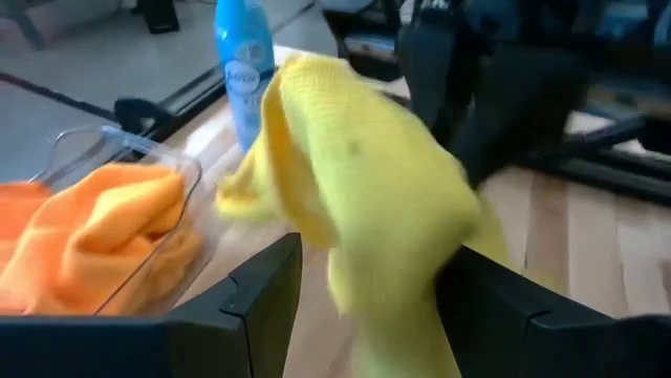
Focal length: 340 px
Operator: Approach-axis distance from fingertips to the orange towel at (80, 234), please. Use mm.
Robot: 121 millimetres
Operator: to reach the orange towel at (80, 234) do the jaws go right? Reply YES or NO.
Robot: NO
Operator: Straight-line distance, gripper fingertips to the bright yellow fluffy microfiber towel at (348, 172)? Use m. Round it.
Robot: 0.04 metres
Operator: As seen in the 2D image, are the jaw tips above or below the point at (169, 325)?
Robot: above
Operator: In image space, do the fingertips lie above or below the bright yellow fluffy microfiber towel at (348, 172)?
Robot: below
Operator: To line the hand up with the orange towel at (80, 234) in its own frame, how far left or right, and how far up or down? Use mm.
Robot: left: 197 millimetres and down: 56 millimetres
